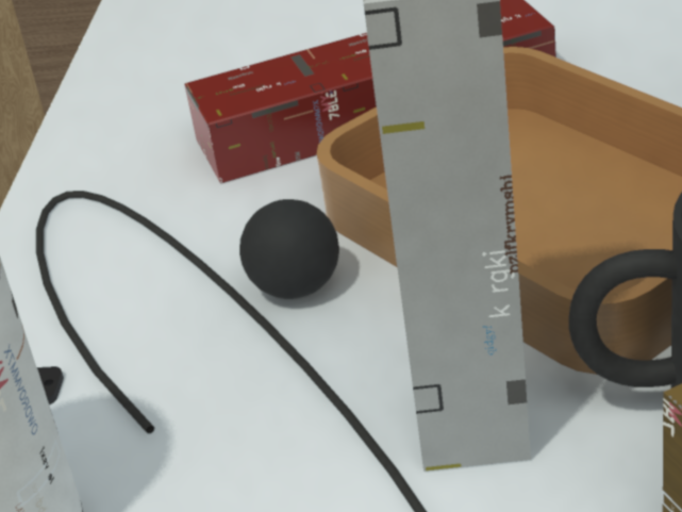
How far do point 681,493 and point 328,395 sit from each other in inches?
6.23

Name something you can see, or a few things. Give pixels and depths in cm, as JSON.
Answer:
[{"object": "ball", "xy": [288, 248], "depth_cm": 58.9}]

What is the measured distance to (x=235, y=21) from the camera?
844 mm

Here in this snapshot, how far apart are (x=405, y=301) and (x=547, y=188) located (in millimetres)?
199

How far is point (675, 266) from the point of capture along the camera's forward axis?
48.6 cm

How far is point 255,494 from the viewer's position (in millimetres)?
524

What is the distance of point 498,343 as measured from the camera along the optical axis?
487 mm

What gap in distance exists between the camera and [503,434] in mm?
512

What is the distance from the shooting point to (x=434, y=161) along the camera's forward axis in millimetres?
444

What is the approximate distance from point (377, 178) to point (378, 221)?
6.4 centimetres

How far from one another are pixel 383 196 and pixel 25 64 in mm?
1038

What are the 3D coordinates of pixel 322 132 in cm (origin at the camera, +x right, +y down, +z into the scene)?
(-0.9, -6.1, 70.3)

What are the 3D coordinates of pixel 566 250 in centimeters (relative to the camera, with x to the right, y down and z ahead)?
(9.7, -0.2, 61.5)

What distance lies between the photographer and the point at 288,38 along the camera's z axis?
0.817 m

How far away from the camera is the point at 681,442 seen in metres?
0.436
